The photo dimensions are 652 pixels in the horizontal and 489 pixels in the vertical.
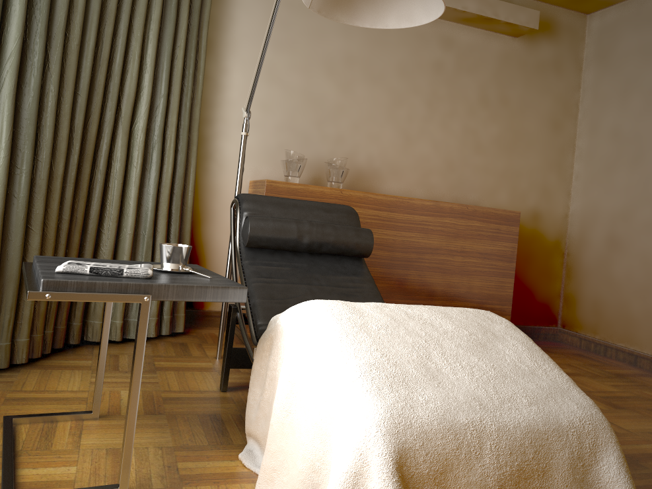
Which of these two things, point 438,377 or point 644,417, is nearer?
point 438,377

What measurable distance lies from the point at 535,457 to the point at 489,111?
3263 millimetres

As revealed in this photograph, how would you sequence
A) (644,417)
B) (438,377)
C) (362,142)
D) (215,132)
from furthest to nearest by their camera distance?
1. (362,142)
2. (215,132)
3. (644,417)
4. (438,377)

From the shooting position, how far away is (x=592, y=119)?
167 inches

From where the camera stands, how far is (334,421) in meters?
1.26

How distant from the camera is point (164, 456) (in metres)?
1.73

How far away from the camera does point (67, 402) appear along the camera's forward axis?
6.78ft

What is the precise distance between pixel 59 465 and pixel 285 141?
7.82 feet

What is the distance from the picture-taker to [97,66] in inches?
102

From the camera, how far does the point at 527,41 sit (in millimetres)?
4154

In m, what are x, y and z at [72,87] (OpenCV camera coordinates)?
(-1.07, -0.66, 2.42)

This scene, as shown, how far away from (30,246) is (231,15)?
1.86 metres

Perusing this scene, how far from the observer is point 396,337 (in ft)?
4.64

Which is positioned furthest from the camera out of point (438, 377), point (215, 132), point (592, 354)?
point (592, 354)

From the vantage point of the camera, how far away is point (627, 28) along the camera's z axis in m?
3.97

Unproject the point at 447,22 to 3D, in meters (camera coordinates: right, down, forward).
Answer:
(0.84, -1.53, 3.92)

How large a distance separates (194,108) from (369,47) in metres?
1.28

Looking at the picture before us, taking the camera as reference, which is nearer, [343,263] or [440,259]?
[343,263]

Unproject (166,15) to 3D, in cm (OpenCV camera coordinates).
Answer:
(-82, -117, 290)

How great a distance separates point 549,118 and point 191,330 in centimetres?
295

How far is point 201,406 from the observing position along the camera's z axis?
217 centimetres

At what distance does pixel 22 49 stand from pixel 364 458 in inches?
79.6

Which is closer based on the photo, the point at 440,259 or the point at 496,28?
the point at 440,259
